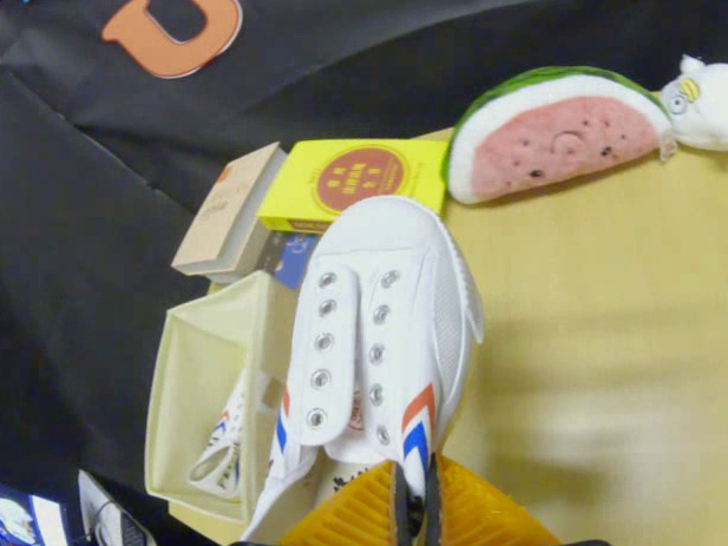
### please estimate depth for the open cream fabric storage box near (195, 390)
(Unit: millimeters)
Approximately 447 millimeters

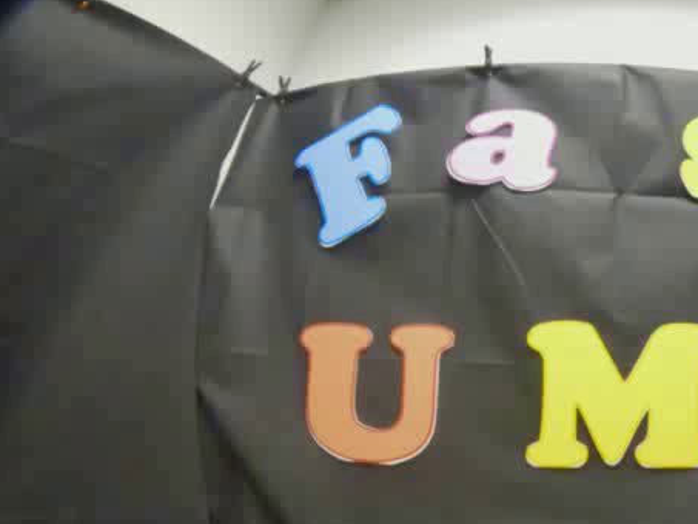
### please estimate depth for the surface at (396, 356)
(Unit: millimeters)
Approximately 941 millimeters

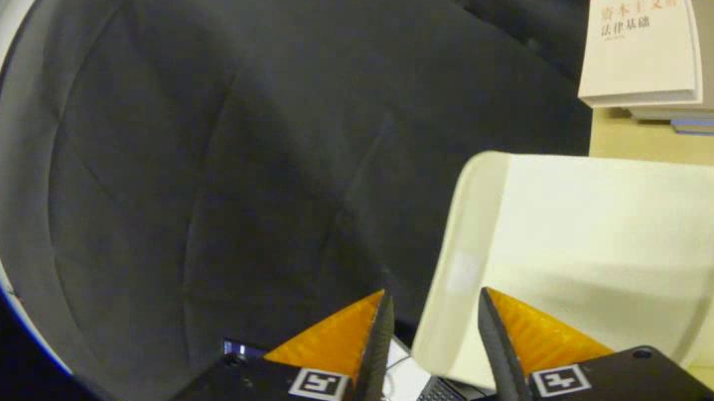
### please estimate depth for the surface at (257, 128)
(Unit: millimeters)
Approximately 595 millimeters

